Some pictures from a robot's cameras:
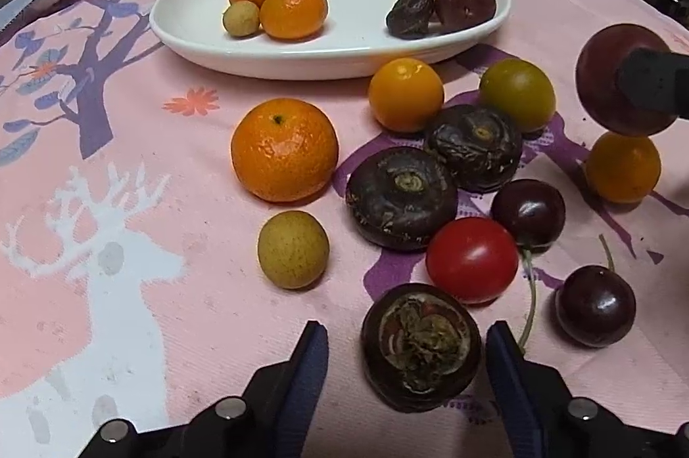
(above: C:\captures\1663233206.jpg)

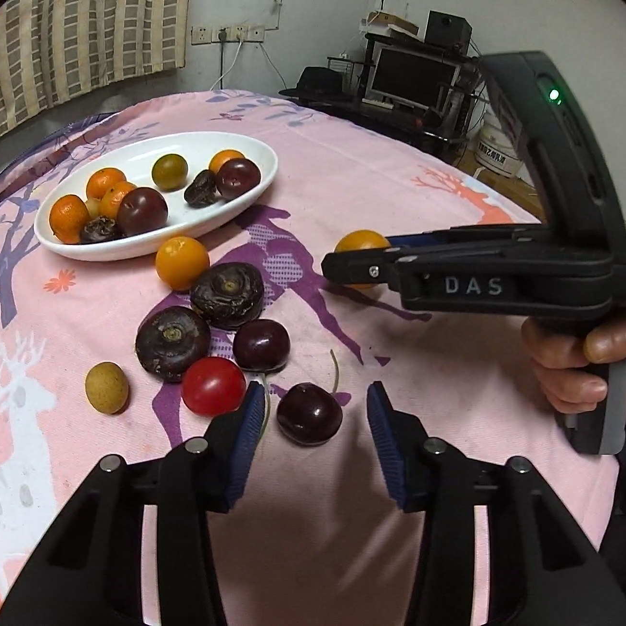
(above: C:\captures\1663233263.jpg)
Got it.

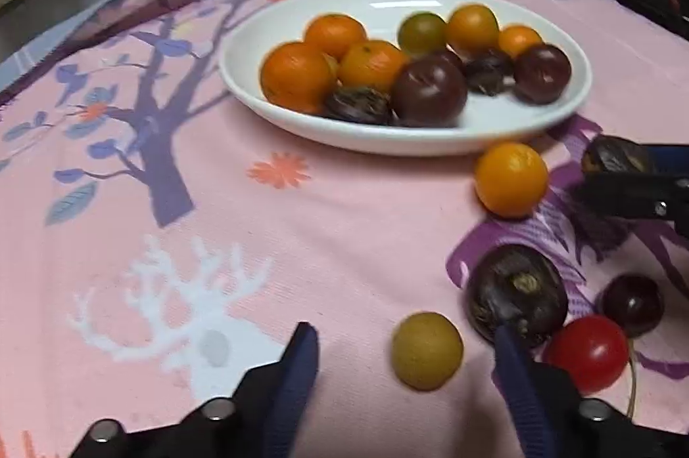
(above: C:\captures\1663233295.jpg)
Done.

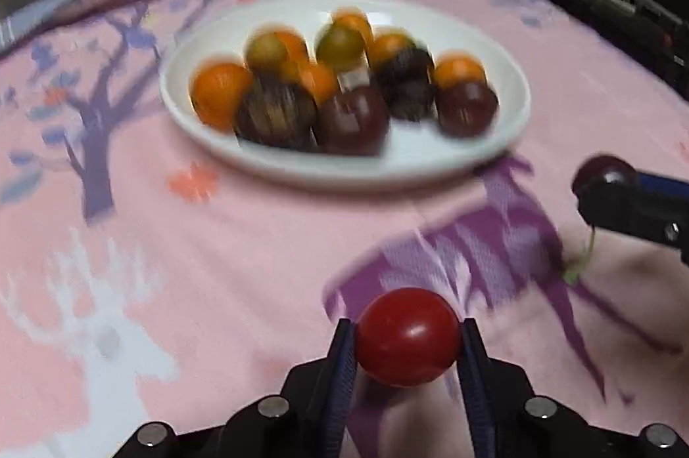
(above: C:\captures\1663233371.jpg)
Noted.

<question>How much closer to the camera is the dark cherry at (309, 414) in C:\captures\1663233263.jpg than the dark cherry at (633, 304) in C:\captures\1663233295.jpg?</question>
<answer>2.0 cm.</answer>
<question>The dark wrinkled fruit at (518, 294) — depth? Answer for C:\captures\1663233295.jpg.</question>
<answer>Approximately 14.7 cm.</answer>
